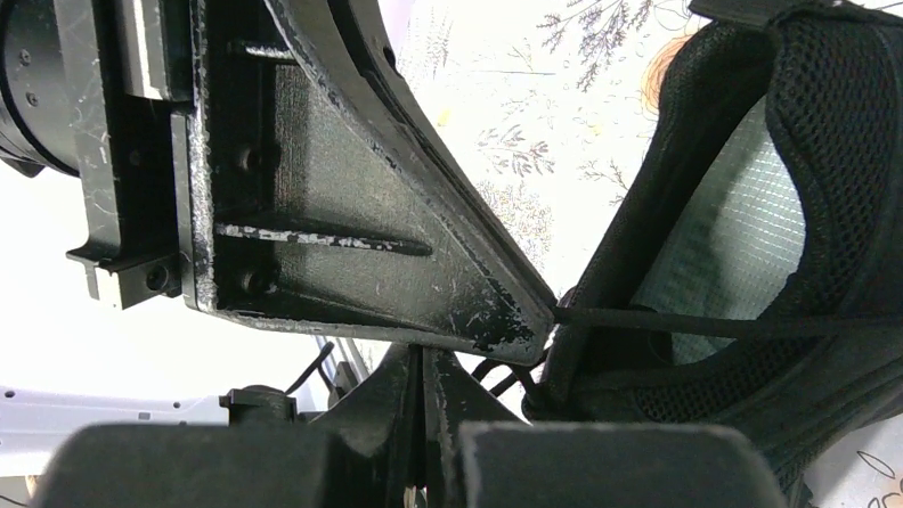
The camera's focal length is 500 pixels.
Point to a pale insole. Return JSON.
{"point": [724, 259]}
